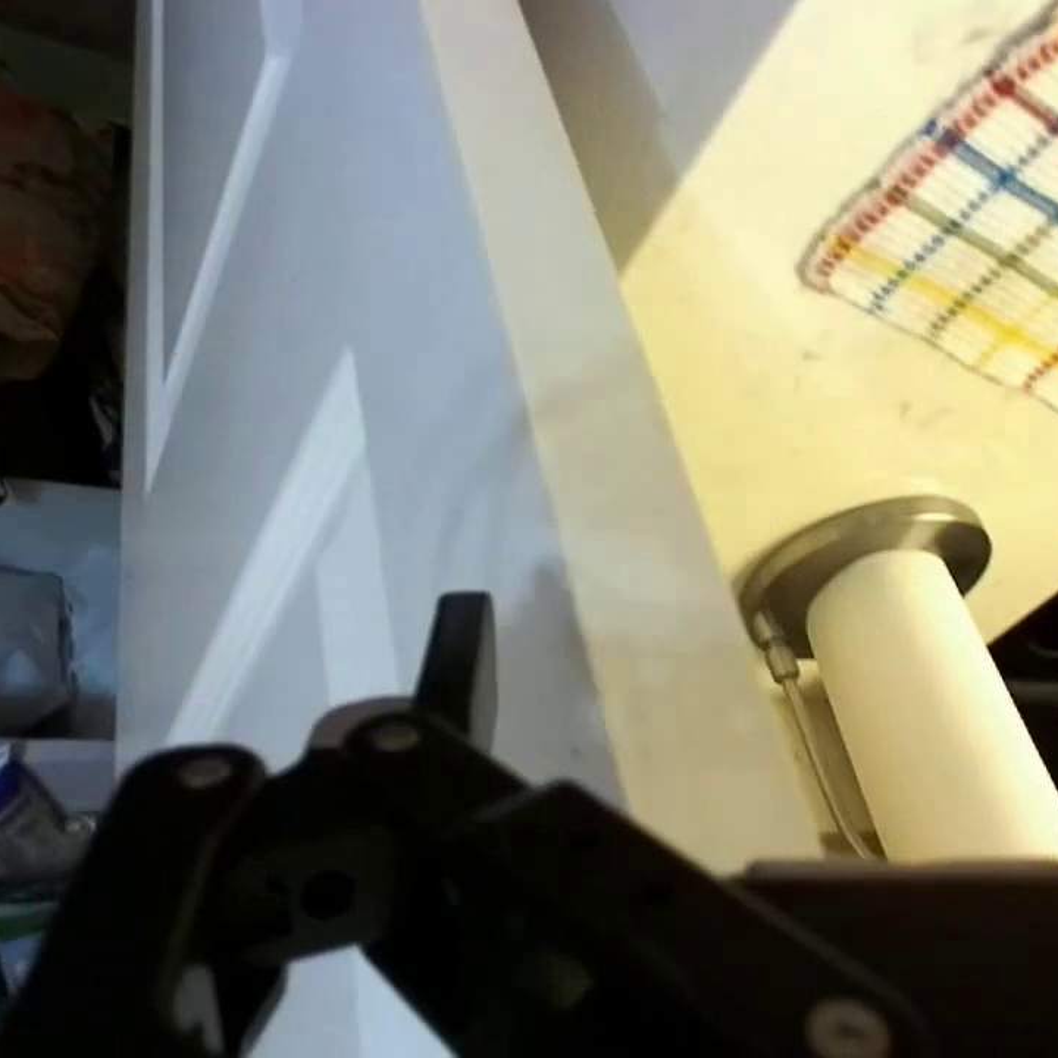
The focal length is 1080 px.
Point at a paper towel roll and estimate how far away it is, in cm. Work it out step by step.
Location: (944, 754)
Edge pixels: (856, 773), (1009, 698)
Size in pixels = √((1009 − 856)² + (773 − 698)²) = 170 px
Actual size ≈ 10.2 cm
Distance from the camera = focal length × actual size ÷ size in pixels = 1080 × 10.2 ÷ 170 = 64.8 cm
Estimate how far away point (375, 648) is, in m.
0.27
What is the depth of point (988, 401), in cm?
61.4
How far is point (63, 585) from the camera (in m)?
1.18
